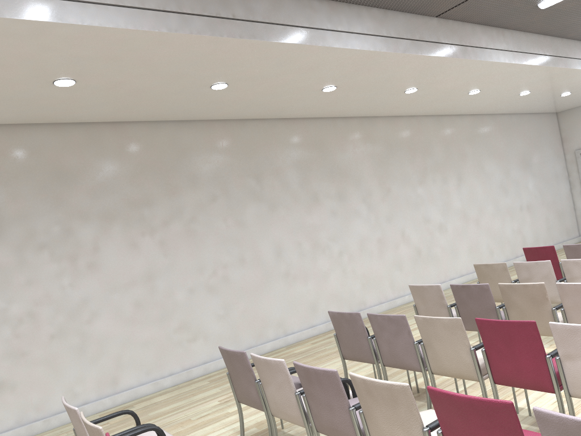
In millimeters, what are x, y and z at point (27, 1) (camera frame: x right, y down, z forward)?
(-1826, -1502, 3494)

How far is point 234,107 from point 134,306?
293 cm

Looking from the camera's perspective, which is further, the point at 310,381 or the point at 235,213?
the point at 235,213

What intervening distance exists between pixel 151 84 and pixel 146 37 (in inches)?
48.7

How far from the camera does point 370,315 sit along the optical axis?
447 centimetres

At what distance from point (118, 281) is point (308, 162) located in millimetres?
3621

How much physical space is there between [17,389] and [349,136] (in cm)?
627

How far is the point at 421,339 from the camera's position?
4200 mm

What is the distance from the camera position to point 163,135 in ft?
22.7

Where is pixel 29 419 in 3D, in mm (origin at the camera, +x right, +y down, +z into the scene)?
(-2903, 2240, 5602)

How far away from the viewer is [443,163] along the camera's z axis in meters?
10.4

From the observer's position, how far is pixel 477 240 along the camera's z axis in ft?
35.5

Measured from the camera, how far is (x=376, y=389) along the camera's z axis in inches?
106

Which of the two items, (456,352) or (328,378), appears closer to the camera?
(328,378)

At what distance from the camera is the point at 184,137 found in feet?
23.3

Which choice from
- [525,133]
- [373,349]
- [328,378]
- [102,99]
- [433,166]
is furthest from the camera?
[525,133]

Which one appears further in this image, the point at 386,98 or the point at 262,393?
the point at 386,98

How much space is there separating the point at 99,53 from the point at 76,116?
1.95 metres

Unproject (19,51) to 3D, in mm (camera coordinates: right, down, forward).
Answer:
(-2132, -1310, 3960)

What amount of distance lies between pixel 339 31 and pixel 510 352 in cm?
354

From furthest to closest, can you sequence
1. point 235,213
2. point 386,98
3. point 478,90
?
point 478,90
point 386,98
point 235,213

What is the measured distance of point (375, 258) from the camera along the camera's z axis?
900 cm

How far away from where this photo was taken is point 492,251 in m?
11.1
